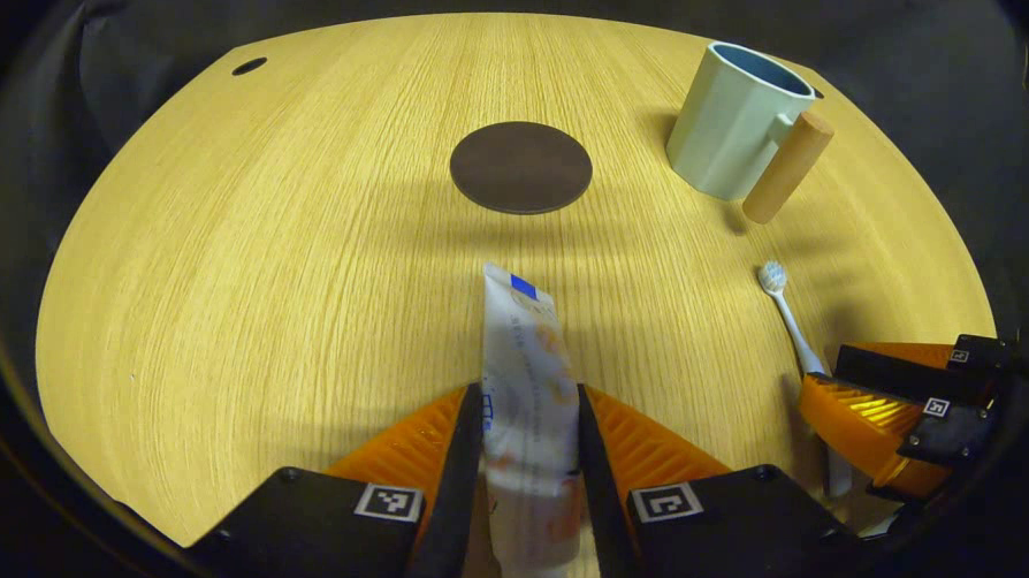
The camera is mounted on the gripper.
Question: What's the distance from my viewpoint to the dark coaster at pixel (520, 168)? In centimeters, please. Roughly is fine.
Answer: about 21 cm

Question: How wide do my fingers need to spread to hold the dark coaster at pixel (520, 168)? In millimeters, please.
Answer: about 86 mm

